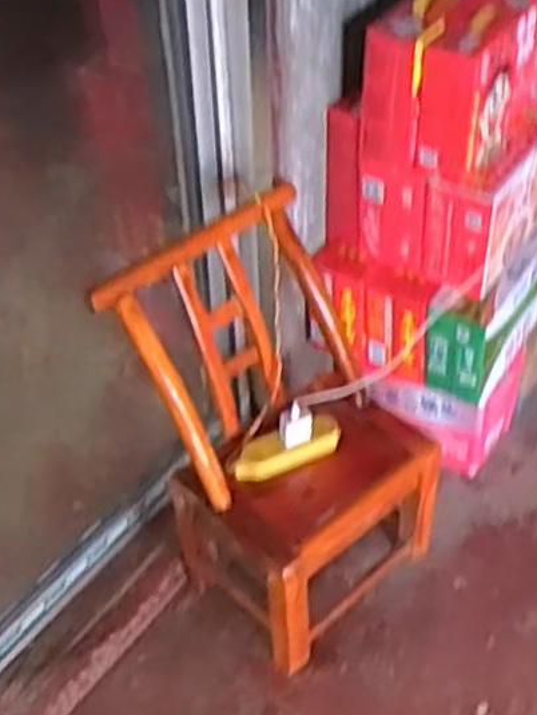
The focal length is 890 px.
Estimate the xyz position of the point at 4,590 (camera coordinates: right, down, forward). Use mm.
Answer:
(-481, 425, 1602)

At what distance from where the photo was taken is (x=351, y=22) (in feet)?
4.629

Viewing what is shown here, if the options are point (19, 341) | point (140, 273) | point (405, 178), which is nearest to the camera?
point (140, 273)

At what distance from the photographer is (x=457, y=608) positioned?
156.4 centimetres

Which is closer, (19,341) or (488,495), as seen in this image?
(488,495)

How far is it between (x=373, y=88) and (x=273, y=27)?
0.642ft

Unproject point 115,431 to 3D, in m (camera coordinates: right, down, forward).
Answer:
(-0.338, 0.164, 1.969)

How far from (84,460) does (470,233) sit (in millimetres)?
980

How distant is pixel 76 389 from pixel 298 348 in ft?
2.404

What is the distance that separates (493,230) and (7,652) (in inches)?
41.58

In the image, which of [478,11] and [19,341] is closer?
[478,11]

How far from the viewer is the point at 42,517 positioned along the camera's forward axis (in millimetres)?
1887

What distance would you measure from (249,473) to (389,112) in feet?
1.953

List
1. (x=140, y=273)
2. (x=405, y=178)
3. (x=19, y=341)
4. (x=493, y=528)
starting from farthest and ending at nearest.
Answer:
(x=19, y=341) > (x=493, y=528) > (x=405, y=178) > (x=140, y=273)

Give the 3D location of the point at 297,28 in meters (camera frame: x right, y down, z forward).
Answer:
(0.040, -0.455, 1.289)

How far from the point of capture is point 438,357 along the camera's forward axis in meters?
1.553

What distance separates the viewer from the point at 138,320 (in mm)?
1246

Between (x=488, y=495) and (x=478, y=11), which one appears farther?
(x=488, y=495)

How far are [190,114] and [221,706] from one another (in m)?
0.949

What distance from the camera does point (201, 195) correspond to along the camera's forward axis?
1.447 meters

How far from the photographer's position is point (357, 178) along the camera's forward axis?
1.499m

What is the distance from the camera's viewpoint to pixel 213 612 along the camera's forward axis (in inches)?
61.56

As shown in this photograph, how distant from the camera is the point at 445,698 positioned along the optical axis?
145.2 centimetres
